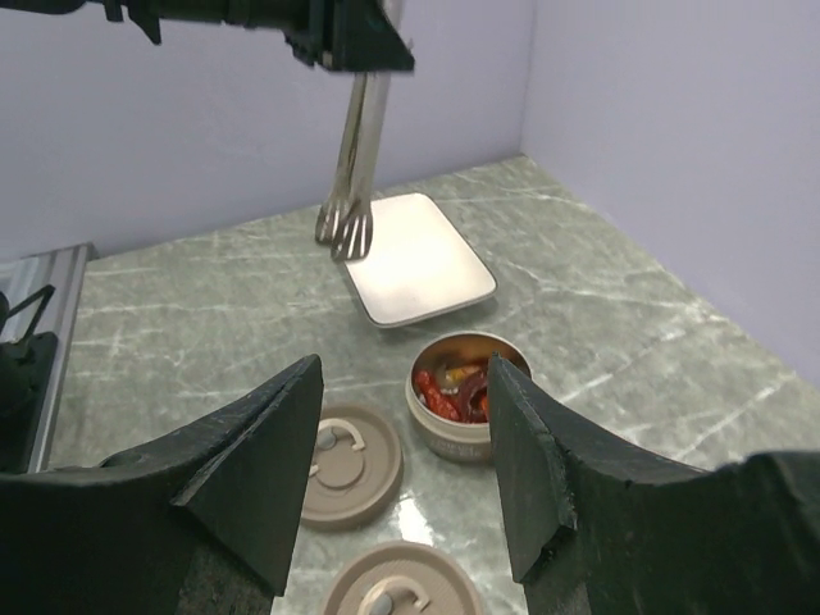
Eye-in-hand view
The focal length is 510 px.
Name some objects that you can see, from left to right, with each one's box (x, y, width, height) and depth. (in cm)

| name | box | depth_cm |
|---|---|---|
| beige pot lid | [301, 405, 103, 125] | 42.9 |
| beige pot lid | [320, 542, 163, 73] | 34.8 |
| white tray | [346, 193, 151, 135] | 62.9 |
| beige pot | [405, 332, 127, 131] | 41.6 |
| red chili pepper | [414, 370, 47, 52] | 45.0 |

